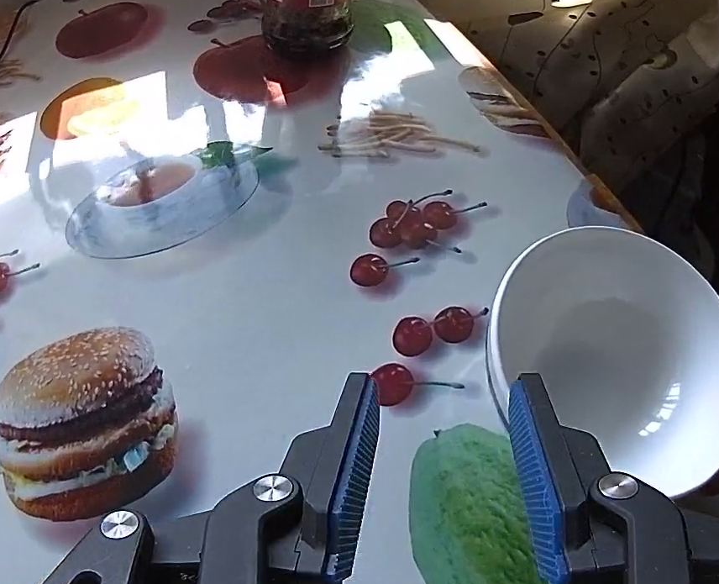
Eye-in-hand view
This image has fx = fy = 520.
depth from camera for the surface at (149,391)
The camera is 20.8 centimeters from the surface at (149,391).
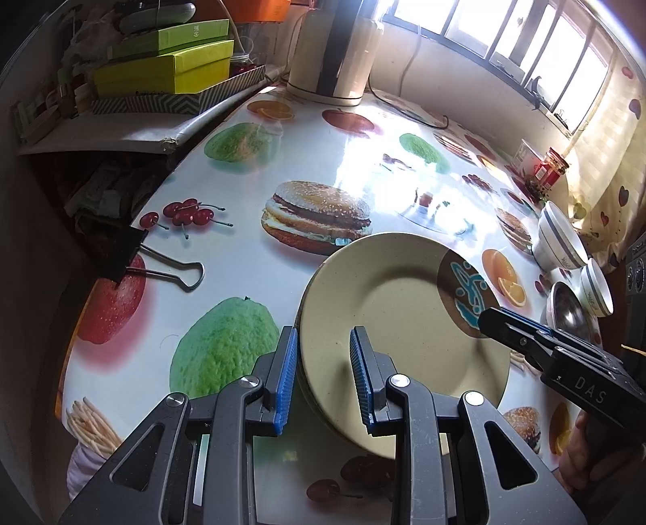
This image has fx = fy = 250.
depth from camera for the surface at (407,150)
The camera is 31.7 centimeters from the surface at (407,150).
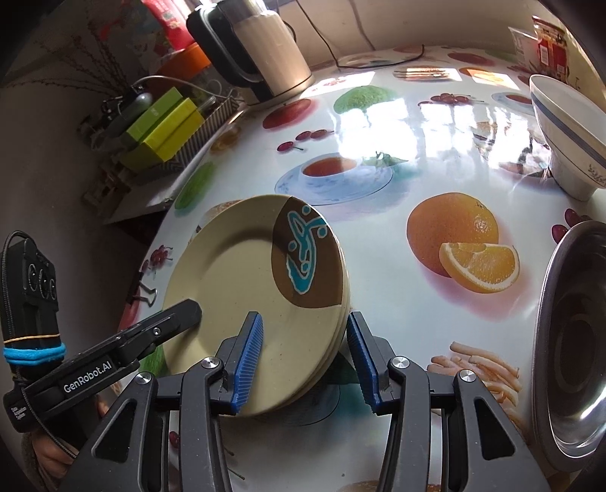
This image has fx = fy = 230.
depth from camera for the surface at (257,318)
The camera is 11.6 centimeters from the surface at (257,318).
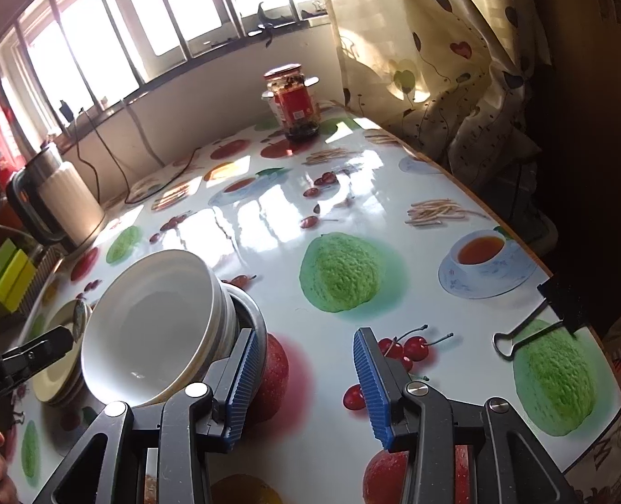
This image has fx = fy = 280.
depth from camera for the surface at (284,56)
The camera is 56.3 centimeters from the surface at (284,56).
